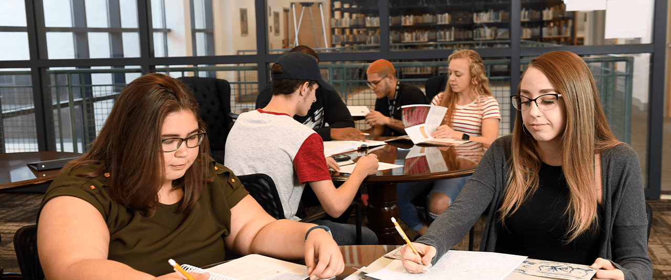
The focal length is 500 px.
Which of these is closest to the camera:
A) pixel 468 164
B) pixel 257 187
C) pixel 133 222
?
pixel 133 222

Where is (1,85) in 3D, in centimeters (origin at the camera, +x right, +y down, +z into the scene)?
(-331, -54, 495)

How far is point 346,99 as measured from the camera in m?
4.53

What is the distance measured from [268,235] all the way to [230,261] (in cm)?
19

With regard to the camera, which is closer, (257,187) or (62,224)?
(62,224)

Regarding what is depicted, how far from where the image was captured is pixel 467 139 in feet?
9.68

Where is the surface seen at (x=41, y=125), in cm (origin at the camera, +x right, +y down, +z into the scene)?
(-289, -14, 490)

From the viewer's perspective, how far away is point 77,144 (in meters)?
5.00

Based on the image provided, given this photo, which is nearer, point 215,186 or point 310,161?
point 215,186

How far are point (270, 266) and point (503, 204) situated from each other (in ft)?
2.36

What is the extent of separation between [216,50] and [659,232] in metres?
3.81

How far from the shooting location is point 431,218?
2.76 meters

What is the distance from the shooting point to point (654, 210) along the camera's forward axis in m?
3.85

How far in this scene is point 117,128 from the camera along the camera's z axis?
1.17m

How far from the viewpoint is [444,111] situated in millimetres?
2803

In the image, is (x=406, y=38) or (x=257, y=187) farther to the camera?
(x=406, y=38)

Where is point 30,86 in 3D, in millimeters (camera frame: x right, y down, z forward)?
(-3003, -524, 4914)

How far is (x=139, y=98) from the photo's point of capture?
3.80 feet

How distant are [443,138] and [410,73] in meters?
1.53

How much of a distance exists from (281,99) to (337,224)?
578 mm

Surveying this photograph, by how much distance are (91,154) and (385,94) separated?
8.81ft

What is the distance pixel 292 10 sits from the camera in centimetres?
450

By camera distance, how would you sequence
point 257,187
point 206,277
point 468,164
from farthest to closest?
point 468,164 → point 257,187 → point 206,277
